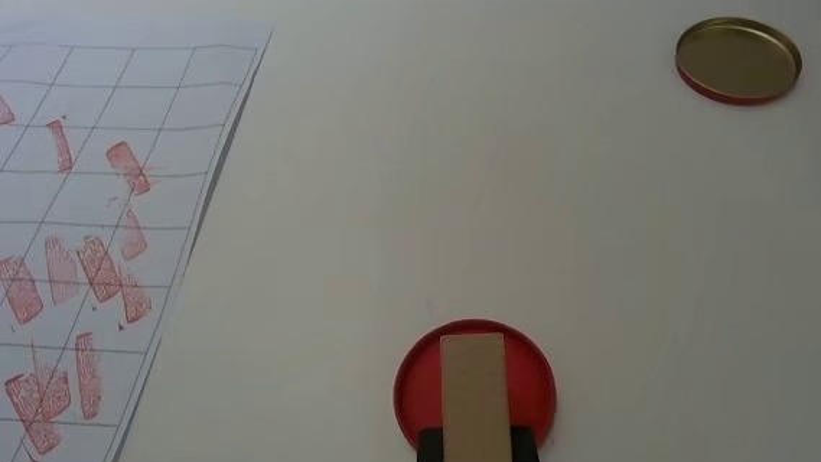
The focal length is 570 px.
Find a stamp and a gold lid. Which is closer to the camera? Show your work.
Stamp: at (475, 417), depth ≈ 15.7 cm
Gold lid: at (738, 59), depth ≈ 29.4 cm
Comparison: 15.7 < 29.4
Answer: stamp
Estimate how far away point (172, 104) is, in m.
0.307
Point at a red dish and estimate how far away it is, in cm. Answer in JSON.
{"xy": [417, 386], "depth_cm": 22.1}
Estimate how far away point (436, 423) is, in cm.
21.3
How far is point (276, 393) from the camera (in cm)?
23.2
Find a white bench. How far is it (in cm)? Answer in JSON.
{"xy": [577, 210], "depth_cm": 26.3}
